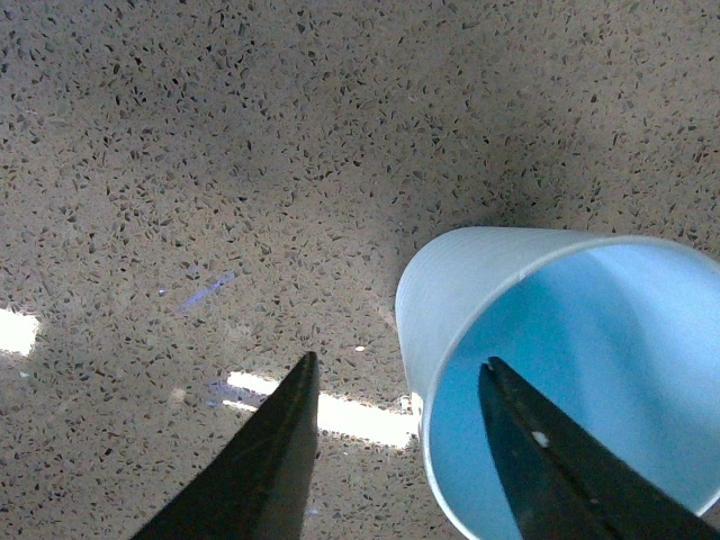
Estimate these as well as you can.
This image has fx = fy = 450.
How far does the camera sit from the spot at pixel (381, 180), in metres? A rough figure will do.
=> Around 0.16 m.
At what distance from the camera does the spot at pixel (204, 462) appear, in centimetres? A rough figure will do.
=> Approximately 18 cm.
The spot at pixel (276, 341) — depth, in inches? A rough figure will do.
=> Approximately 7 in.
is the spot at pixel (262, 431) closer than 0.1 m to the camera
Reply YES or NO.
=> YES
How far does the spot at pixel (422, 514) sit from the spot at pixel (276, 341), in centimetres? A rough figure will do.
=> Best guess: 10 cm.
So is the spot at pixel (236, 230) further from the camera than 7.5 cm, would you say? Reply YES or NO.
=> YES
